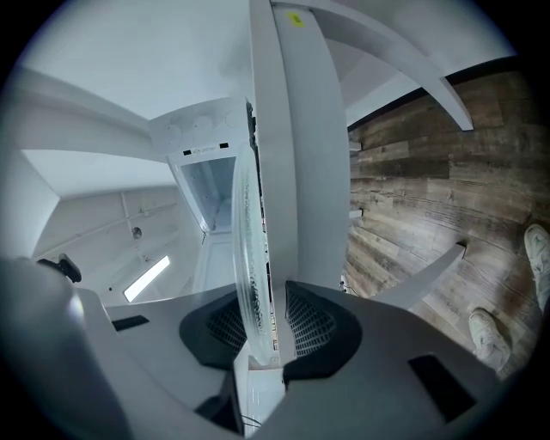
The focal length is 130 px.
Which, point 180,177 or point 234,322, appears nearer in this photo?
point 234,322

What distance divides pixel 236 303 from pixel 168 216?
3929mm

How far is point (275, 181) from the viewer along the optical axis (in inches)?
3.74

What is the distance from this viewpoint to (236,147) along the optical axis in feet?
0.975

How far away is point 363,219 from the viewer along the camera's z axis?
3.035 ft

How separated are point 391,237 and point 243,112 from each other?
0.983 metres

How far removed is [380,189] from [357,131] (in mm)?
478

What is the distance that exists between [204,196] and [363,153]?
3.447 feet

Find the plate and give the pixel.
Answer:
(247, 259)

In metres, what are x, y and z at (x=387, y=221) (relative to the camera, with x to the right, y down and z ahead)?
(0.722, 0.004, 0.694)

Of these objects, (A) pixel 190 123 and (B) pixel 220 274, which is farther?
(B) pixel 220 274

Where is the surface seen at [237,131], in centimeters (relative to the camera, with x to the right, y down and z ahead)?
(-8.5, -19.8, 24.8)

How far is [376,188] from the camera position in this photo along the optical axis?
29.11 inches

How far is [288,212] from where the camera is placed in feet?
0.326

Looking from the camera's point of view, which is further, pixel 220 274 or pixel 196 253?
pixel 196 253

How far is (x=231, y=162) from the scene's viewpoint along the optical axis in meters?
0.524

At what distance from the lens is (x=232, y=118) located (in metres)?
0.225

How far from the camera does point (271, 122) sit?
0.272ft
